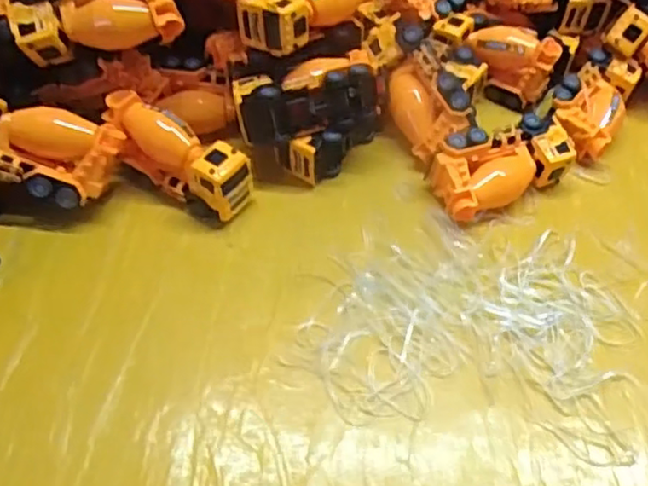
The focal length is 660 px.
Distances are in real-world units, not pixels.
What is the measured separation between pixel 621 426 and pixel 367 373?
14.8 centimetres

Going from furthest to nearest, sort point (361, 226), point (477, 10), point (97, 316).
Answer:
point (477, 10), point (361, 226), point (97, 316)

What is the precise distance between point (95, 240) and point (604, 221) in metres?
0.35

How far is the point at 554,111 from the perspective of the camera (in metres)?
0.49

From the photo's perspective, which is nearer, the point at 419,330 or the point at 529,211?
the point at 419,330

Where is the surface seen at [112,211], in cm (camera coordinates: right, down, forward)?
(-14.5, -2.1, 46.3)

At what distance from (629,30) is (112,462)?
1.594 feet

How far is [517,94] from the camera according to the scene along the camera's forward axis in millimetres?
535

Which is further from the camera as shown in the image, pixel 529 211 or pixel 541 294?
pixel 529 211

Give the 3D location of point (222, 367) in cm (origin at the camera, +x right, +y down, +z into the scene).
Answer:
(-5.8, 7.1, 38.5)

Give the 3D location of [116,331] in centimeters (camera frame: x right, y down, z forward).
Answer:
(-12.3, 5.2, 40.2)

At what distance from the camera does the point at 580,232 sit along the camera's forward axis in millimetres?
463

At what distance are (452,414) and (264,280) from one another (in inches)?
5.67

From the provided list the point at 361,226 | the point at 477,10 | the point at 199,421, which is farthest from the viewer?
the point at 477,10

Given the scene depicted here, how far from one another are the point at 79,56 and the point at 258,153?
0.446 ft

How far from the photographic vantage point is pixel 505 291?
421 mm

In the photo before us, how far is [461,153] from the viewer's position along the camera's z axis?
0.46 m

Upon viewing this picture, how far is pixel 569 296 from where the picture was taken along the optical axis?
0.42 meters

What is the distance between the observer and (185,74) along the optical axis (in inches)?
19.99

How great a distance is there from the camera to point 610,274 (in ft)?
1.43

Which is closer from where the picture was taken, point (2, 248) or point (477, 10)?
point (2, 248)

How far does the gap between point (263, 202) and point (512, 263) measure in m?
0.18

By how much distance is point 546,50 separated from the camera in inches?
20.03
